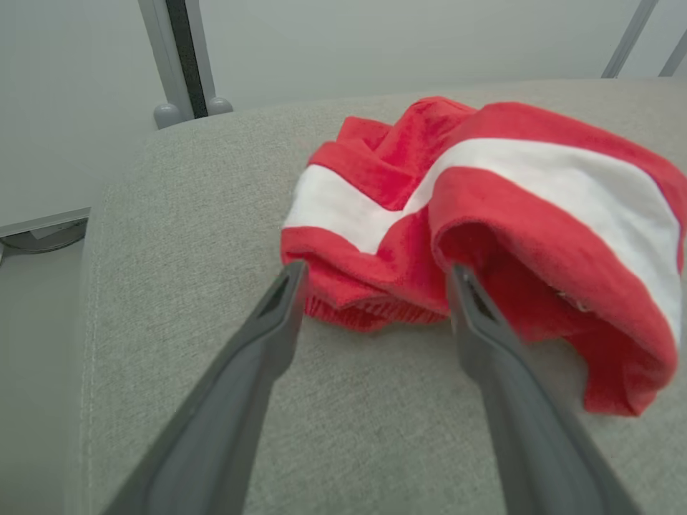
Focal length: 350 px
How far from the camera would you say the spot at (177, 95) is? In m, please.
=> approximately 0.565 m
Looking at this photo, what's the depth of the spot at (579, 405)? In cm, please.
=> approximately 14.4 cm
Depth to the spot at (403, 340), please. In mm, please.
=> approximately 162 mm
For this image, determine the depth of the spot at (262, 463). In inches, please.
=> approximately 5.3 in
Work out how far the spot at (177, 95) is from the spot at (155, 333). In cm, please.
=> approximately 51.3 cm
